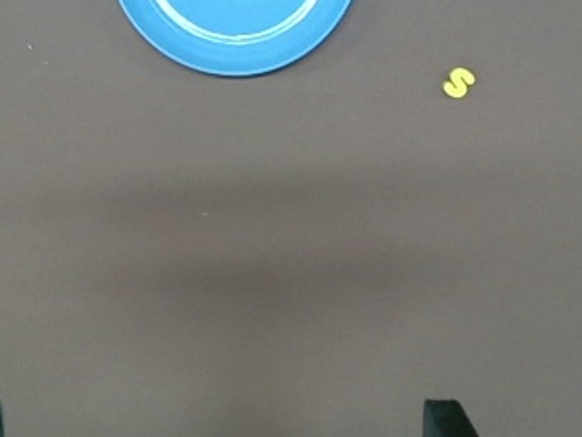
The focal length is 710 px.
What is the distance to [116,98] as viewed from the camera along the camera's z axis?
0.581 meters

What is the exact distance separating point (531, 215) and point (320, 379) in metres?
0.237

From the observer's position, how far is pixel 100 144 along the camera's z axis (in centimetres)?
59.3

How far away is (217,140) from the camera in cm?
59.4

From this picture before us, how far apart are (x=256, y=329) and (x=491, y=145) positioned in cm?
25.9

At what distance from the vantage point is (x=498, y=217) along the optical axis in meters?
0.619

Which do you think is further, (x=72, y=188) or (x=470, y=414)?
(x=470, y=414)

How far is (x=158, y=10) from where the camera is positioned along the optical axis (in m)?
0.549

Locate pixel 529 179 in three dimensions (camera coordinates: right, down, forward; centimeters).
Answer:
(20.1, -3.4, 60.9)

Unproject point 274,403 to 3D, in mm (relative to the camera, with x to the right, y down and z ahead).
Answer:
(-16, 167, 671)

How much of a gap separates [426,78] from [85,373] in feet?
1.321

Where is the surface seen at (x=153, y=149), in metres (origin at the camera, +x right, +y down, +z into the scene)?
(-0.117, -0.059, 0.595)

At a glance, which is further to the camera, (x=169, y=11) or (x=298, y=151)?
(x=298, y=151)

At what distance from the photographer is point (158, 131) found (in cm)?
59.1

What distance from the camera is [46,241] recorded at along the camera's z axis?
0.619 metres

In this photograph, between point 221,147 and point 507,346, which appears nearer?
point 221,147

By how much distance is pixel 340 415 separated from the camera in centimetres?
67.7

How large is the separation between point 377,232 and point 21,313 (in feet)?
1.069

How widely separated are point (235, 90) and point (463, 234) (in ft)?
0.757

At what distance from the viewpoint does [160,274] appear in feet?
2.068

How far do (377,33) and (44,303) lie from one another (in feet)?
1.227

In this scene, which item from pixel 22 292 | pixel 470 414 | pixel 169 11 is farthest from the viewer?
pixel 470 414

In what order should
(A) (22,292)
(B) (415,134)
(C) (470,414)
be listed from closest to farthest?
(B) (415,134), (A) (22,292), (C) (470,414)
